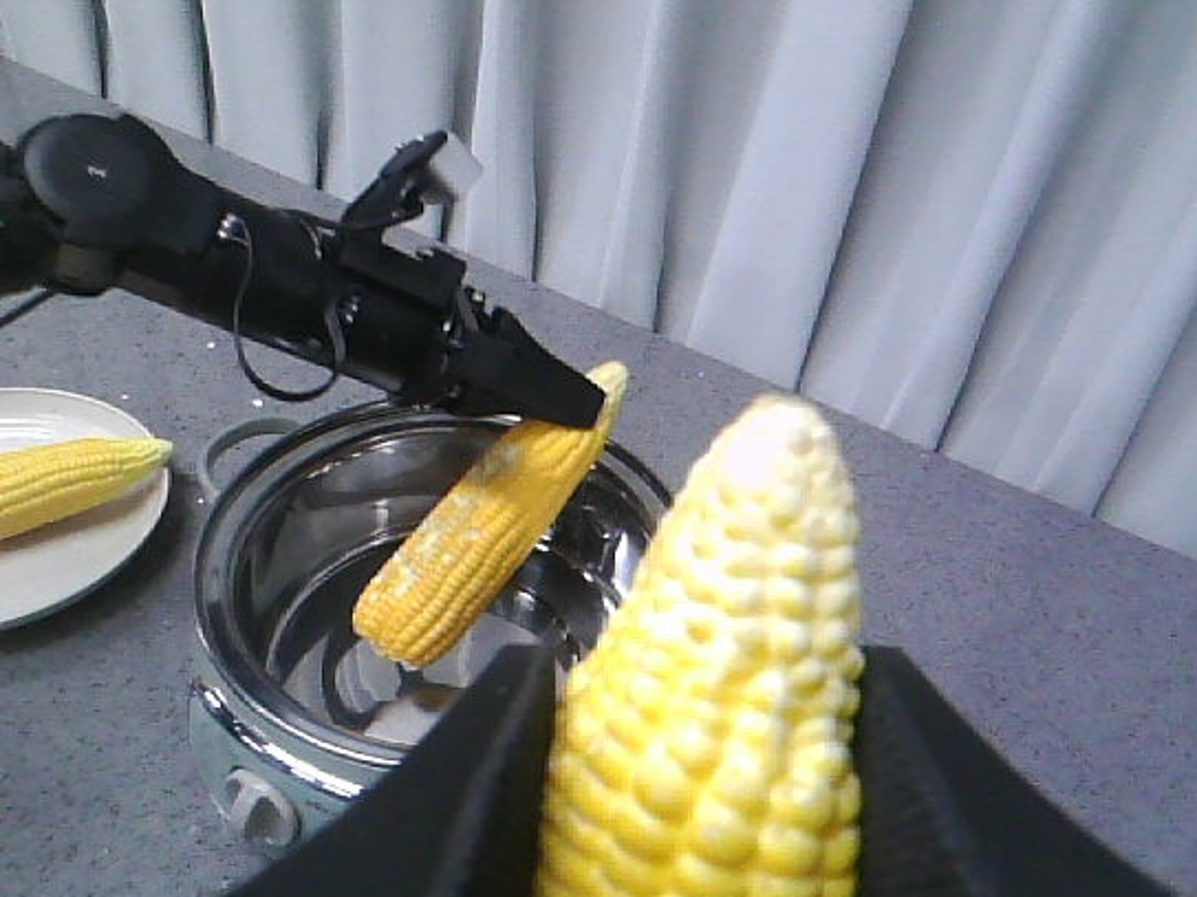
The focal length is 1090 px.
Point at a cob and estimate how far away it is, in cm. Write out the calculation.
Location: (60, 479)
Endpoints: (73, 440), (90, 508)
Size in the image = √((90 - 73)² + (508 - 440)²) = 70 px
True size ≈ 4.2 cm
Distance from the camera = focal length × true size / size in the image = 1090 × 4.2 / 70 = 65.4 cm
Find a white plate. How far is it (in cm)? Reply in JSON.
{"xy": [51, 565], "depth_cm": 63.8}
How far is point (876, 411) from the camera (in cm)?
88.2
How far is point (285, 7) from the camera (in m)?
0.896
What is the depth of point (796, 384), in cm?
89.8
